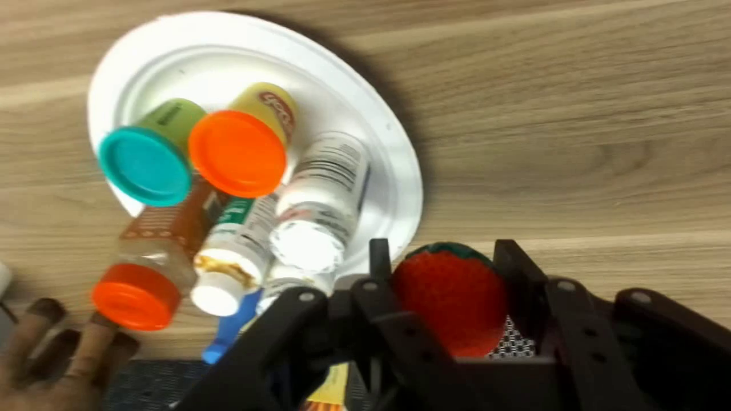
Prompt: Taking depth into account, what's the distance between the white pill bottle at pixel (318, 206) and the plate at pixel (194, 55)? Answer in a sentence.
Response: The segment joining the white pill bottle at pixel (318, 206) and the plate at pixel (194, 55) has a length of 110 millimetres.

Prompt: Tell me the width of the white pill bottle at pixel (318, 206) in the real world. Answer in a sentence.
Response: The white pill bottle at pixel (318, 206) is approximately 43 millimetres in width.

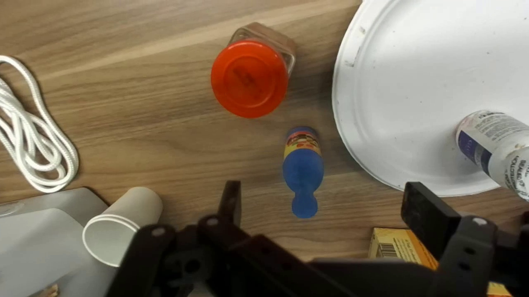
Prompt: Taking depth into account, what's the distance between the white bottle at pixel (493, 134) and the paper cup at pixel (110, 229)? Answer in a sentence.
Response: The segment joining the white bottle at pixel (493, 134) and the paper cup at pixel (110, 229) has a length of 346 millimetres.

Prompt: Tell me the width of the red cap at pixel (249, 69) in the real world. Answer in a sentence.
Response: The red cap at pixel (249, 69) is approximately 43 millimetres in width.

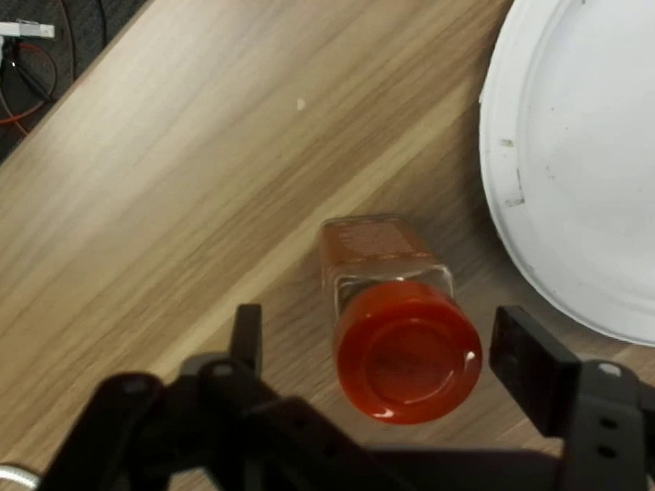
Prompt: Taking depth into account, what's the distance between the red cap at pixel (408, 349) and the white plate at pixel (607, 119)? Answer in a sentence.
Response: The segment joining the red cap at pixel (408, 349) and the white plate at pixel (607, 119) has a length of 162 millimetres.

